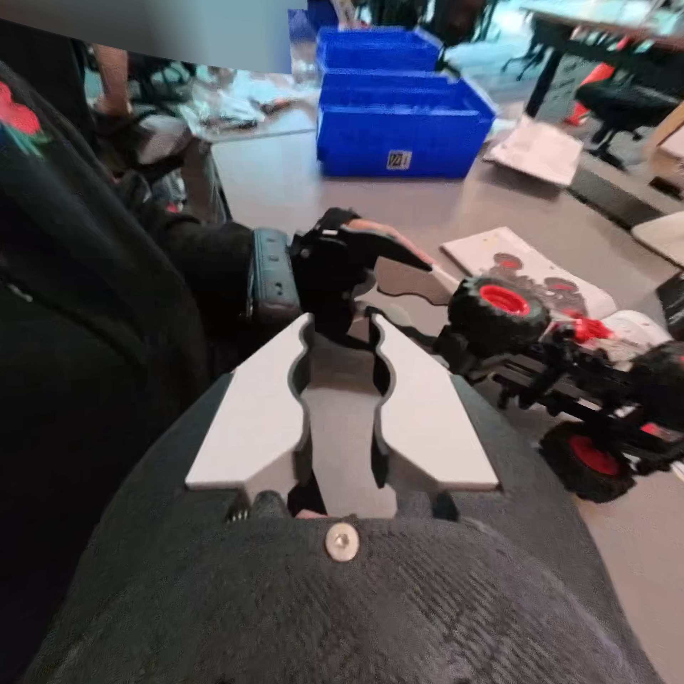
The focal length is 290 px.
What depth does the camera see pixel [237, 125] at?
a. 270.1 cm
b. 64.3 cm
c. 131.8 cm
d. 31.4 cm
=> b.
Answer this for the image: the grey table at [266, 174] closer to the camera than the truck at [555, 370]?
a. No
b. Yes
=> a.
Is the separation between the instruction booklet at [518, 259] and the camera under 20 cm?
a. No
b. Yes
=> a.
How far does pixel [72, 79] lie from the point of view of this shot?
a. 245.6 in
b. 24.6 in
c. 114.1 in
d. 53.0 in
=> b.
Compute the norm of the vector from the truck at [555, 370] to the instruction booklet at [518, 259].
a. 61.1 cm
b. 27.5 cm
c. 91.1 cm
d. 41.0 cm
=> b.
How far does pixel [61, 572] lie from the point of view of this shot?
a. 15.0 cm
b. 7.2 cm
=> a.
